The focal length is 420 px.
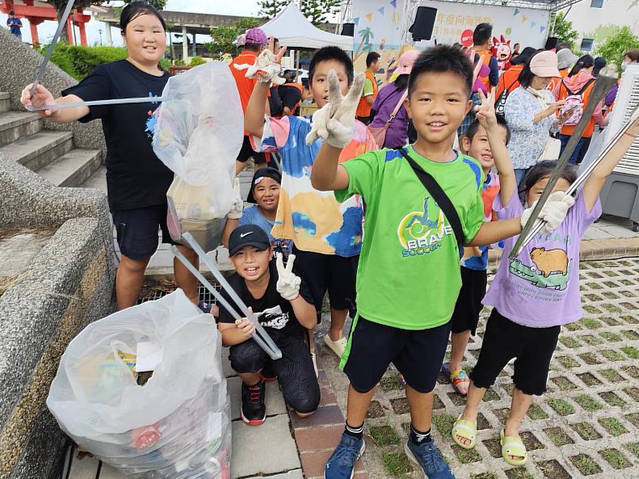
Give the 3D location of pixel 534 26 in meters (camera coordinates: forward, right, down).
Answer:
(14.61, 7.46, -7.40)

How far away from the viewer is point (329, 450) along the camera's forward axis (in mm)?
2066

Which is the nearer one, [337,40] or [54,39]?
[54,39]

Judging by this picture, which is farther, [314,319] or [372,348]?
[314,319]

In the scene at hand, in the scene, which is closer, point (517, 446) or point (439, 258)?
point (439, 258)

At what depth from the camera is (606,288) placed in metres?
3.84

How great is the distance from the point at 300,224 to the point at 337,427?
3.59 feet

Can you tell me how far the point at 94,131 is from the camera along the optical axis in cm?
526

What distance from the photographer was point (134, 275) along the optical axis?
2.54 meters

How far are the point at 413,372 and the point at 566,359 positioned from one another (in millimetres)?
1627

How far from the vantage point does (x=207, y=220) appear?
235 cm

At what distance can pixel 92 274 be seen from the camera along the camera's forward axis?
245cm

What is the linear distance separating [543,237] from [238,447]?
5.70 ft

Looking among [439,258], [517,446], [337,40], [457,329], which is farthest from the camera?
[337,40]

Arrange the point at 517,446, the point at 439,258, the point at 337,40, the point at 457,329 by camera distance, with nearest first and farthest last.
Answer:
the point at 439,258, the point at 517,446, the point at 457,329, the point at 337,40

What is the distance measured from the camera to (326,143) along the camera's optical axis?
127 cm

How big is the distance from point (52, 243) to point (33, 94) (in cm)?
85

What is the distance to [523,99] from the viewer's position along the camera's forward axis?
12.2ft

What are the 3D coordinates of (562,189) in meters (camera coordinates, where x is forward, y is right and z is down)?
(1.89, 1.09, -0.22)

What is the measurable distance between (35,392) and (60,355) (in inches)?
11.5

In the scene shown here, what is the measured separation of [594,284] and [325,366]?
282 cm

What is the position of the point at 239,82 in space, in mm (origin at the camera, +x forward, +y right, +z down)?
(4191, -797, -1563)

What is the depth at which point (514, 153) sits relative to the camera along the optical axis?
393 cm
